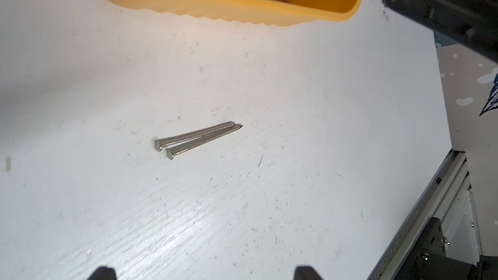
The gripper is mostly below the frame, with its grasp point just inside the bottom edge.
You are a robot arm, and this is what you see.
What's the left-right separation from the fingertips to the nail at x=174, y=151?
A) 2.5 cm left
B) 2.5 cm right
A) 2.5 cm left
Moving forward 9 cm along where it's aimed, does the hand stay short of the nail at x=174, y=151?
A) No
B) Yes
B) Yes
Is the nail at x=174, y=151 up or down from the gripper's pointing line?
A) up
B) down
B) down
